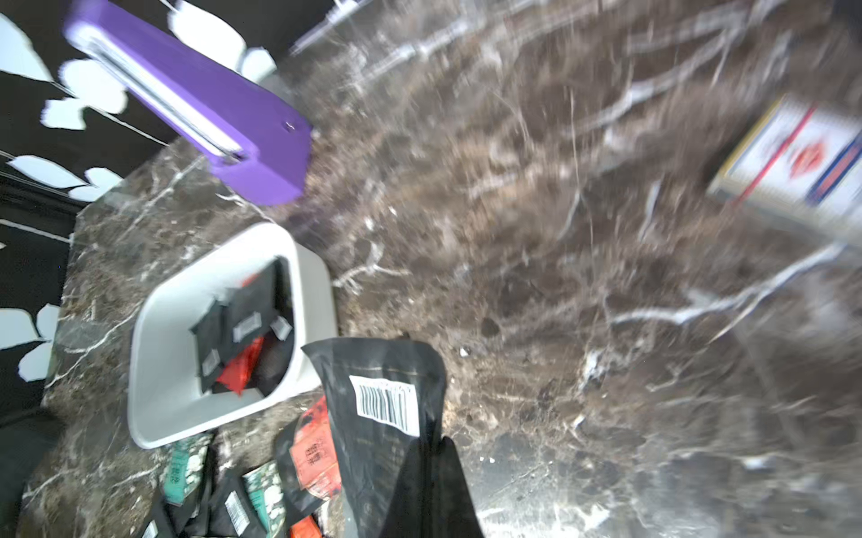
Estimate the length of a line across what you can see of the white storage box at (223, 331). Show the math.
Real size ≈ 24.5 cm
Edges: (130, 370), (330, 287)
Size in the image = √((330 - 130)² + (370 - 287)²) = 217 px
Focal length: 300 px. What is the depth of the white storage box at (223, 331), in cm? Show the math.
Depth = focal length · real size / size in the image = 300 · 24.5 / 217 = 33.9 cm
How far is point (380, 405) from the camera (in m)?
0.109
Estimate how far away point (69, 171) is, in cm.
59.5
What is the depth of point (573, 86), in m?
0.274
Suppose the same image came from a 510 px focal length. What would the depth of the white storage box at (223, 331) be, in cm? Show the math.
Depth = focal length · real size / size in the image = 510 · 24.5 / 217 = 57.6 cm
